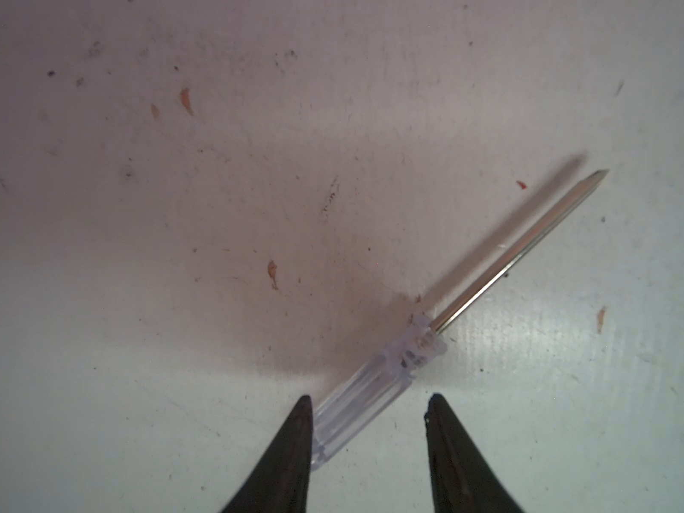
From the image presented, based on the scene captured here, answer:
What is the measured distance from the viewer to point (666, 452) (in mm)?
103

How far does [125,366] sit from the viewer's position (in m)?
0.137

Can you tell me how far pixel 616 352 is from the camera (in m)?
0.097

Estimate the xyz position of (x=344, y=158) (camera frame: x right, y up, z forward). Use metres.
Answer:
(0.001, 0.032, 0.100)

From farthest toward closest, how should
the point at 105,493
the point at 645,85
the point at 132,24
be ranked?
the point at 105,493 → the point at 132,24 → the point at 645,85

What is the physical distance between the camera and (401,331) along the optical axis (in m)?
0.110

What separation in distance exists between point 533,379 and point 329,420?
0.277 ft

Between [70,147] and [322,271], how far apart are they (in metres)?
0.104

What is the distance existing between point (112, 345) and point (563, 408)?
0.623 feet

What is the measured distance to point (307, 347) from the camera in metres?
0.120

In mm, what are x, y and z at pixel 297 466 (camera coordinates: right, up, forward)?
(-11, -52, 78)

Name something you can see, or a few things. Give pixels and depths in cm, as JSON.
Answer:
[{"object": "small screwdriver", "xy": [508, 257], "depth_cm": 9.7}]

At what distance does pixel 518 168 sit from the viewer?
90 mm

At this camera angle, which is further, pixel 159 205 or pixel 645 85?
pixel 159 205

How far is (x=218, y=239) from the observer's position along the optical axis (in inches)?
4.53

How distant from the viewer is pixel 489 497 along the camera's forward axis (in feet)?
0.183

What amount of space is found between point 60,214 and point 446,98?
0.153m

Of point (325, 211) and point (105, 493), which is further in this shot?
point (105, 493)
